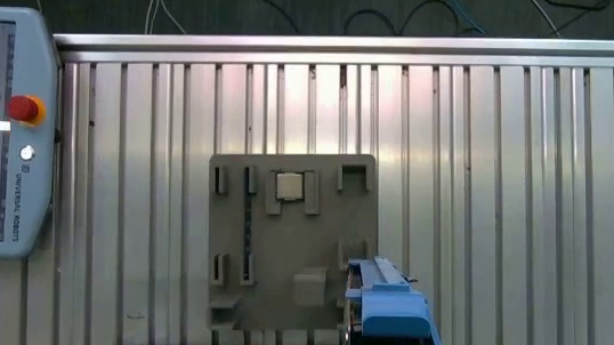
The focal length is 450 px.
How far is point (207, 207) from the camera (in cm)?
57.1
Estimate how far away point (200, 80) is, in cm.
57.8
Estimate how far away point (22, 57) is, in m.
0.531
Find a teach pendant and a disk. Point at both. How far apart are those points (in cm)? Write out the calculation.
Teach pendant: pixel (15, 130), depth ≈ 52.8 cm
Disk: pixel (388, 319), depth ≈ 11.6 cm
Gap in the image plane ≈ 42.5 cm
Depth gap = 52.8 - 11.6 = 41.2 cm
Straight-line distance = sqrt(gap in the image plane^2 + depth gap^2) = sqrt(42.5^2 + 41.2^2) = 59.2 cm
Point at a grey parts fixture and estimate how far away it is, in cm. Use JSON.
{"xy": [291, 245], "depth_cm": 56.4}
